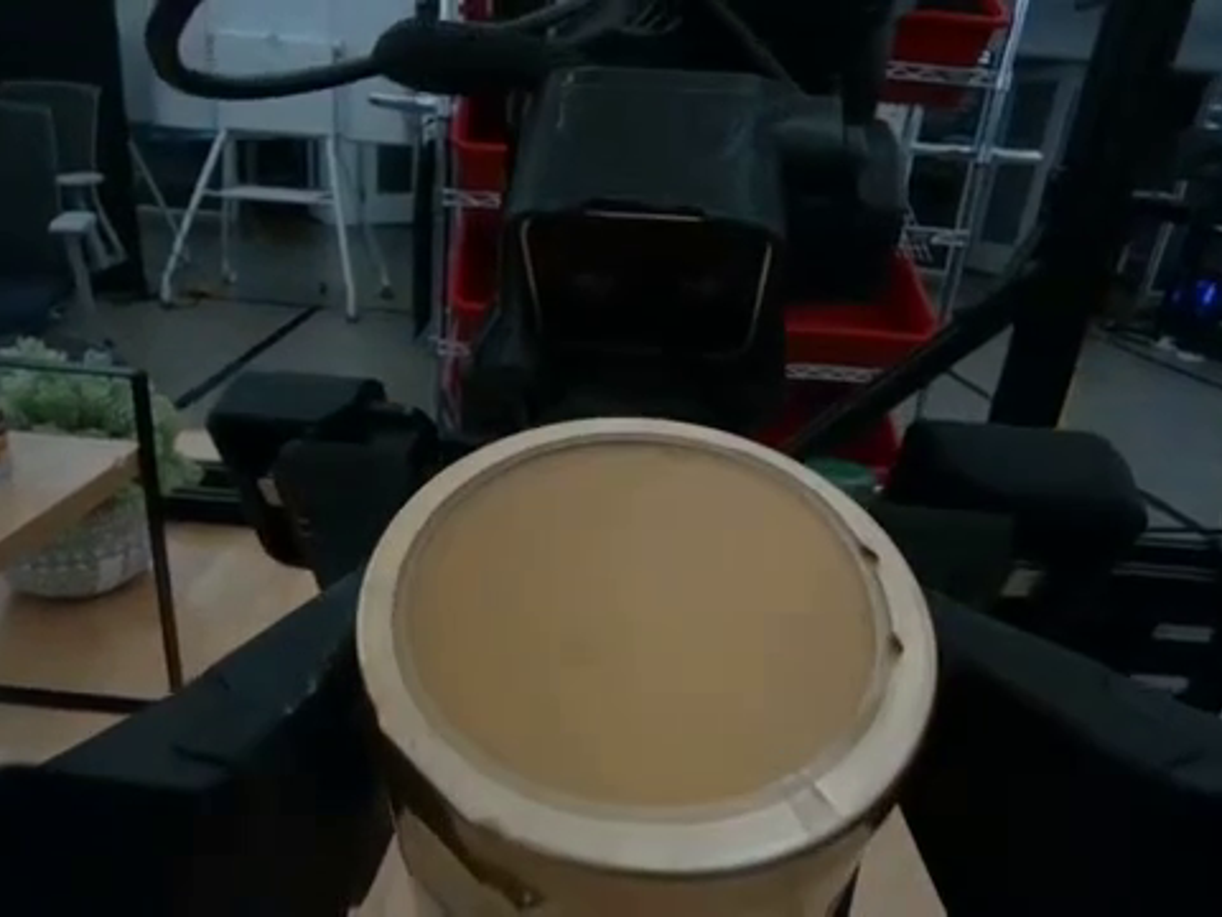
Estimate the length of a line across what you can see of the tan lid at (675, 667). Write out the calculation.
Physical size ≈ 5.5 cm
Edge pixels: (360, 667), (935, 667)
Apparent size = 935 - 360 = 575 px
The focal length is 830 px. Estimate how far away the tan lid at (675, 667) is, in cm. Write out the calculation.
Distance = focal length · physical size / apparent size = 830 · 5.5 / 575 = 7.9 cm
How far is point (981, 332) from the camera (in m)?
0.554
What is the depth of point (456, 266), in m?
1.943
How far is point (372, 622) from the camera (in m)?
0.080
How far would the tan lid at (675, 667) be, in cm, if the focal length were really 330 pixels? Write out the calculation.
Distance = focal length · physical size / apparent size = 330 · 5.5 / 575 = 3.2 cm
